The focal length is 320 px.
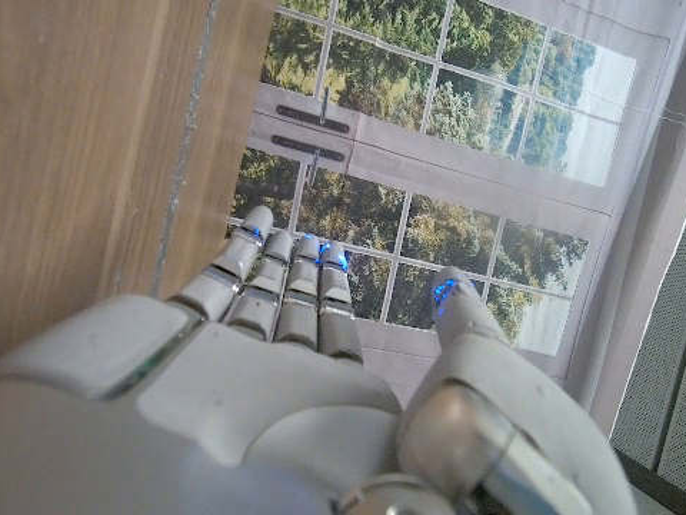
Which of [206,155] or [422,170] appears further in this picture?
[422,170]

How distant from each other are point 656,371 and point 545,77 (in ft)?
3.763

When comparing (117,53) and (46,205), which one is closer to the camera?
(46,205)

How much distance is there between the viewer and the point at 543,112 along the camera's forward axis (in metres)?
0.607

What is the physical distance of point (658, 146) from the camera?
2.099 ft

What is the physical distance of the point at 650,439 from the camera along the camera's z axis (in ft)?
3.639

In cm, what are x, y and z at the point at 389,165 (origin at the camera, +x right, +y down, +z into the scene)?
(8.3, -15.0, 57.1)

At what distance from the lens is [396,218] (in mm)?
580

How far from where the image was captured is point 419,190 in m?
0.584

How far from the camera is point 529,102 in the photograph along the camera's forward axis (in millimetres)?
602

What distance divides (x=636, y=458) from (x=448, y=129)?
4.487ft

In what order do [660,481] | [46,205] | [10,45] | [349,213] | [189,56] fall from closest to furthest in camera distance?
[10,45]
[46,205]
[189,56]
[349,213]
[660,481]

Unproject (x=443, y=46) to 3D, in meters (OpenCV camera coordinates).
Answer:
(0.177, -0.341, 0.572)

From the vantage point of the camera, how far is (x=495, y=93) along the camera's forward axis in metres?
0.591

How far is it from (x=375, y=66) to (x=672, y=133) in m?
0.602

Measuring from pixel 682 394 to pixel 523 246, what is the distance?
3.296 feet

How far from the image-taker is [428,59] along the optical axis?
569 millimetres

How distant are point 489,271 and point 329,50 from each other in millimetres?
466

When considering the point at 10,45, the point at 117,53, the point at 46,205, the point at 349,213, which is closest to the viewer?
the point at 10,45

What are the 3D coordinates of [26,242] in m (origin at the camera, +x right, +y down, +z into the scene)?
(-0.131, -0.006, 0.133)

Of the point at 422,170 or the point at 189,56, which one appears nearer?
the point at 189,56

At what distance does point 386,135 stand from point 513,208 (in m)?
0.279

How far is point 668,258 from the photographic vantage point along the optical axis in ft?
2.085
